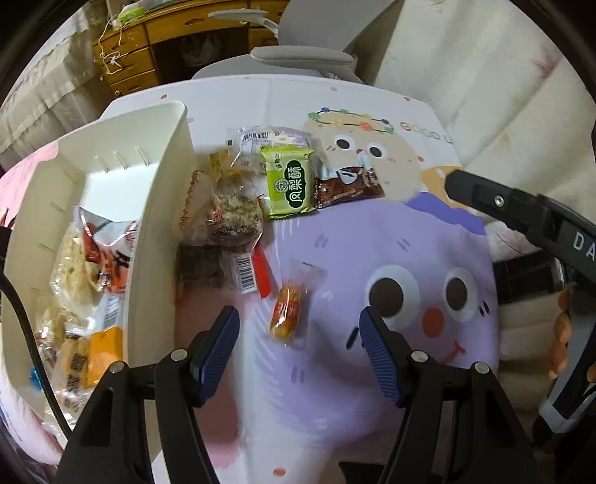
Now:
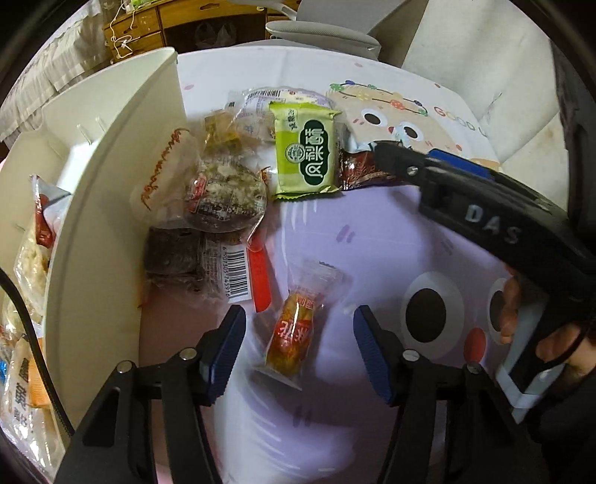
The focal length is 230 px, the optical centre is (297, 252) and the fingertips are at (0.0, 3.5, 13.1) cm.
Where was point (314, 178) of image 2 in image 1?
[295, 203]
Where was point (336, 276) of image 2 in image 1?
[314, 271]
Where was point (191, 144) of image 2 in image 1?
[206, 183]
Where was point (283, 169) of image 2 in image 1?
[273, 197]
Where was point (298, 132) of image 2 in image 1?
[282, 170]
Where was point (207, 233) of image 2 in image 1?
[223, 247]
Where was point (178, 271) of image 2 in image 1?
[205, 274]
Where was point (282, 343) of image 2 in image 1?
[280, 318]
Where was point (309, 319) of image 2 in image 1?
[297, 301]
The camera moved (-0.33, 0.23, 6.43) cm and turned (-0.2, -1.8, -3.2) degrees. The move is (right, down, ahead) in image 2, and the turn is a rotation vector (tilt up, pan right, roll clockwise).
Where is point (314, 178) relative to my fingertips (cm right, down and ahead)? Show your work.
Match in image 1: (295, 203)
Lens distortion: small
Corrected for the turn = (295, 203) rotated by (0.2, 1.8, 3.2) degrees = (305, 202)
Parallax in y = 202 - 178 = 24 px
Pixels from centre = 202 - 252 = -50 px
Depth = (focal length * move down - pixels from centre * move ahead) / parallax = (230 * 0.23 - (-50) * 6.43) / 24 = (52.9 - (-321.5)) / 24 = 374.4 / 24 = 15.6 cm
Right of the camera ≈ 1.2 cm
Down from the camera ≈ -5.2 cm
From the fingertips = (right, down, depth) - fingertips = (1.2, -5.2, 15.6) - (0.0, 3.5, 13.1) = (1.2, -8.7, 2.5) cm
If I closed now, would that point be between the fingertips? no
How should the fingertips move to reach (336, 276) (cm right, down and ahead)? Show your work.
Match in image 1: (314, 271)
Lens distortion: small
Corrected for the turn = (314, 271) rotated by (0.2, 1.8, 3.2) degrees = (320, 271)
Parallax in x = 320 - 336 = -16 px
Pixels from centre = 320 - 297 = 23 px
Depth = (focal length * move right - pixels from centre * move ahead) / parallax = (230 * (-0.33) - 23 * 6.43) / (-16) = (-75.9 - 147.89) / (-16) = -223.79 / (-16) = 14.0 cm
Right of the camera = (x - centre x) * depth / focal length = (336 - 297) * 14.0 / 230 = 2.4 cm
Down from the camera = (y - centre y) * depth / focal length = (276 - 252) * 14.0 / 230 = 1.5 cm
From the fingertips = (right, down, depth) - fingertips = (2.4, 1.5, 14.0) - (0.0, 3.5, 13.1) = (2.4, -2.0, 0.9) cm
If I closed now, would that point be between the fingertips? maybe
